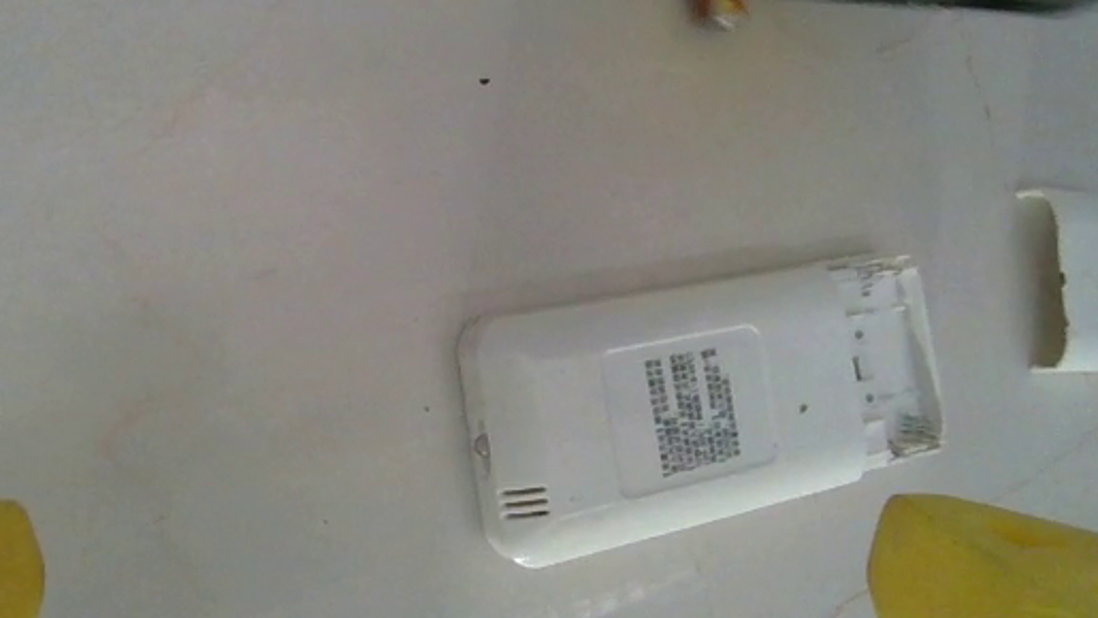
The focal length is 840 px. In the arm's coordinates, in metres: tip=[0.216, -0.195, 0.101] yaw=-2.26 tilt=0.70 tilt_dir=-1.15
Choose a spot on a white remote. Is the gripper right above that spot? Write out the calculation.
White remote: at (696, 412)
Going straight down, the gripper lands at: (307, 465)
Offset right in the image ≈ 0.083 m
Offset up in the image ≈ 0.009 m
Image right, in the arm's axes = (cos(yaw), sin(yaw)) = (cos(-2.26), sin(-2.26)) = (-0.636, -0.772)
Image up, in the arm's axes = (-sin(yaw), cos(yaw)) = (0.772, -0.636)
Move = offset right · image right + offset up · image up = 0.083 · (-0.636, -0.772) + 0.009 · (0.772, -0.636) = (-0.046, -0.070) m
New position = tip + move = (0.216, -0.195) + (-0.046, -0.070) = (0.170, -0.265) m
Length of the move = √((-0.046)² + (-0.070)²) = 0.084 m
Lined up (within 0.02 m)? 0.084 ≥ 0.02, so no
